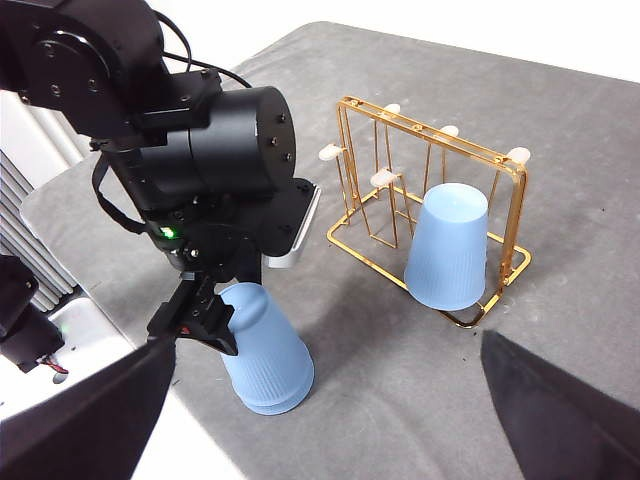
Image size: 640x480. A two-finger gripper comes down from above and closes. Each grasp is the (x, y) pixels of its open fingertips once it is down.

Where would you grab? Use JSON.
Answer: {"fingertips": [[403, 238], [498, 239]]}

